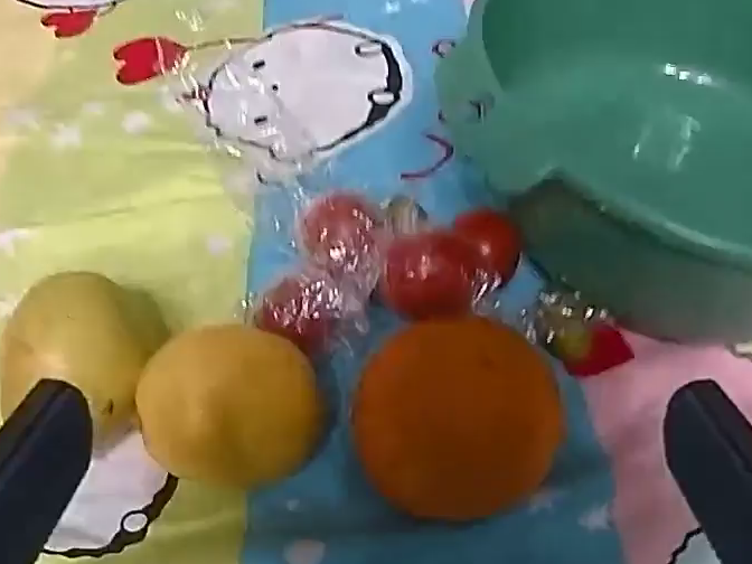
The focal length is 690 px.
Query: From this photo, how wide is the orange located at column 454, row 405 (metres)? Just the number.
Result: 0.062
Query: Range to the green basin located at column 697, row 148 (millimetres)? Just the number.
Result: 320
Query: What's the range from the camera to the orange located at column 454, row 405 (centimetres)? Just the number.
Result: 18.4
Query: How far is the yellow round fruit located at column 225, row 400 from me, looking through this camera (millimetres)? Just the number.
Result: 186
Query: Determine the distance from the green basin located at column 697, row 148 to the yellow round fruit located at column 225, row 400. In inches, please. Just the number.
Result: 10.1
